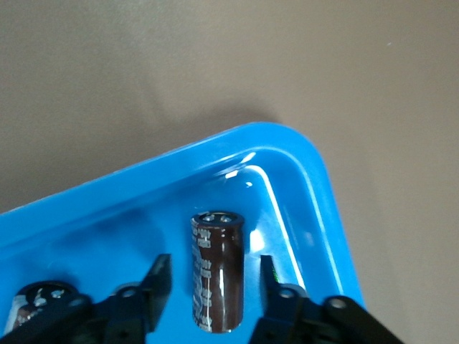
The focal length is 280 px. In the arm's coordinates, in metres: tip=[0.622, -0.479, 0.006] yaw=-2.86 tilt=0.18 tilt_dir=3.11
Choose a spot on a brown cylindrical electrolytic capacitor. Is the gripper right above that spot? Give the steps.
Brown cylindrical electrolytic capacitor: at (216, 276)
Going straight down, the gripper lands at: (214, 280)
Offset right in the image ≈ -0.001 m
Offset up in the image ≈ 0.014 m
Image right, in the arm's axes = (cos(yaw), sin(yaw)) = (cos(-2.86), sin(-2.86)) = (-0.961, -0.278)
Image up, in the arm's axes = (-sin(yaw), cos(yaw)) = (0.278, -0.961)
Move = offset right × image right + offset up × image up = -0.001 × (-0.961, -0.278) + 0.014 × (0.278, -0.961) = (0.005, -0.013) m
Target = tip + move = (0.622, -0.479) + (0.005, -0.013) = (0.627, -0.492) m
Length of the move = √(0.005² + (-0.013)²) = 0.014 m
Lined up (within 0.02 m)? 0.014 < 0.02, so yes
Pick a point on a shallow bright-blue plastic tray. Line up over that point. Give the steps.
Shallow bright-blue plastic tray: at (315, 186)
Going straight down, the gripper lands at: (214, 280)
Offset right in the image ≈ 0.050 m
Offset up in the image ≈ 0.058 m
Image right, in the arm's axes = (cos(yaw), sin(yaw)) = (cos(-2.86), sin(-2.86)) = (-0.961, -0.278)
Image up, in the arm's axes = (-sin(yaw), cos(yaw)) = (0.278, -0.961)
Move = offset right × image right + offset up × image up = 0.050 × (-0.961, -0.278) + 0.058 × (0.278, -0.961) = (-0.032, -0.070) m
Target = tip + move = (0.622, -0.479) + (-0.032, -0.070) = (0.590, -0.549) m
Length of the move = √((-0.032)² + (-0.070)²) = 0.077 m
Lined up before moving (within 0.02 m)? 0.077 ≥ 0.02, so no
